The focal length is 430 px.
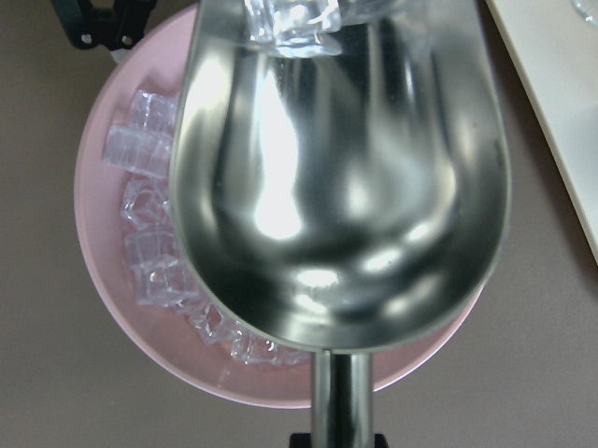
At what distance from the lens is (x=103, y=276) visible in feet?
0.621

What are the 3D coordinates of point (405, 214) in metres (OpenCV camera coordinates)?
(0.034, -0.003, 0.137)

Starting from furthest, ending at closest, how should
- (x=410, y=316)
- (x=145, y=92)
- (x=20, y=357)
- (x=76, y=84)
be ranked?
(x=76, y=84) > (x=20, y=357) > (x=145, y=92) > (x=410, y=316)

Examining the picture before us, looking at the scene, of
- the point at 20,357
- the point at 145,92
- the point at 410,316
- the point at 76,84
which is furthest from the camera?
the point at 76,84

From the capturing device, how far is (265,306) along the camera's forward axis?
125 millimetres

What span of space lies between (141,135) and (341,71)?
11.5cm

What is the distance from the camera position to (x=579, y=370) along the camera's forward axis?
296 mm

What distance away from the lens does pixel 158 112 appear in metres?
0.217

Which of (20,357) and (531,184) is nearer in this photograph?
(20,357)

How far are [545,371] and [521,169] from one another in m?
0.141

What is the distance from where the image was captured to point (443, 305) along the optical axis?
0.422ft

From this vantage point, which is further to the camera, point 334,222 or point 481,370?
point 481,370

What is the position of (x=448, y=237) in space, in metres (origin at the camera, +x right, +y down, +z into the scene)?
(0.047, 0.005, 0.137)

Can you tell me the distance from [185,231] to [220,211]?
1.2 centimetres

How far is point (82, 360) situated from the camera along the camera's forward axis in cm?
27.6

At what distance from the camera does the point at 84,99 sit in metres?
0.293

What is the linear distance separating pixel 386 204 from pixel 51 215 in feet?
0.788

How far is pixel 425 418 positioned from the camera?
11.32 inches

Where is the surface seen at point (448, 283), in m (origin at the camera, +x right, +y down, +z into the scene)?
(0.045, 0.019, 0.132)

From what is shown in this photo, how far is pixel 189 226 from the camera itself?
129 mm

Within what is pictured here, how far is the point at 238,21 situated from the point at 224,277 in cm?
7.9

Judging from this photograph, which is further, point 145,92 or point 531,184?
point 531,184
